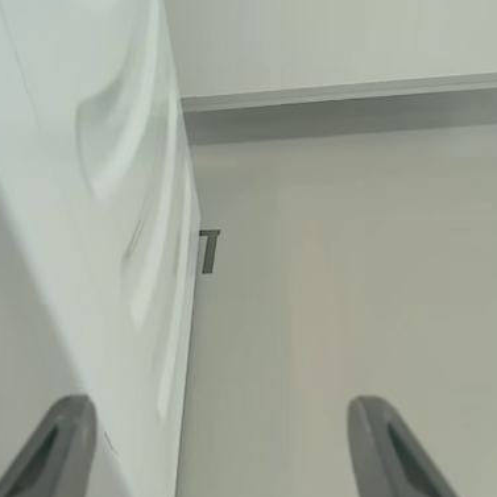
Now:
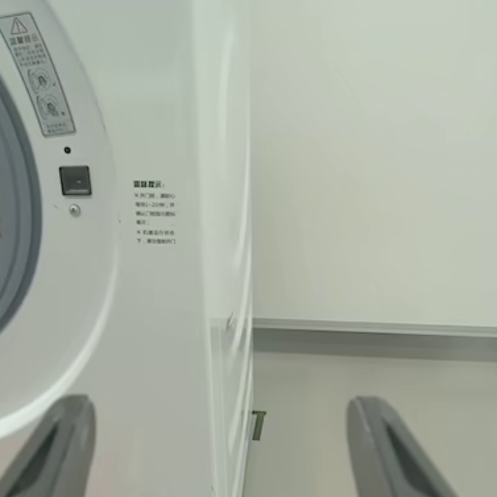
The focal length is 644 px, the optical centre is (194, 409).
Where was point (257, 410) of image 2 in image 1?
[207, 229]
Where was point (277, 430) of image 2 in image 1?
[230, 259]
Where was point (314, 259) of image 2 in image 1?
out of view
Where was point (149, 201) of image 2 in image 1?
out of view
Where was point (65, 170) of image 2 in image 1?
out of view
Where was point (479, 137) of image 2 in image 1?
out of view
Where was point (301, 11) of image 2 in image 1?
out of view
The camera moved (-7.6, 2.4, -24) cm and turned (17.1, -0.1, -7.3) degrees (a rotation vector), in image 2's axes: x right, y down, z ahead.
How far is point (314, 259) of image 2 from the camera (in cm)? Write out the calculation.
Match in image 1: out of view, so can't triangulate
Depth ≈ 107.1 cm
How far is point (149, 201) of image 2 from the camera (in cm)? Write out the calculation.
Match in image 1: out of view, so can't triangulate
Depth ≈ 43.5 cm
